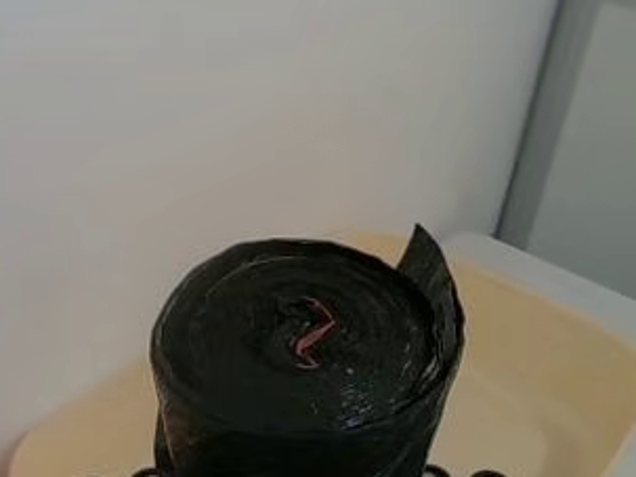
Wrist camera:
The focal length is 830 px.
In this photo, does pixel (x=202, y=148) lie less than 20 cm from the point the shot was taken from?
no
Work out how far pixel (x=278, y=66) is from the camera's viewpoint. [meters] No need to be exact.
approximately 0.49 m
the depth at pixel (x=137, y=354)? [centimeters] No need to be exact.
approximately 47 cm
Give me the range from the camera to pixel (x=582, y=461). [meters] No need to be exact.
approximately 0.54 m
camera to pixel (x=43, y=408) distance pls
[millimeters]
approximately 422 mm
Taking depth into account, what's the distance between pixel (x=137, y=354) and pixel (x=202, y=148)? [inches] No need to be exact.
approximately 5 in
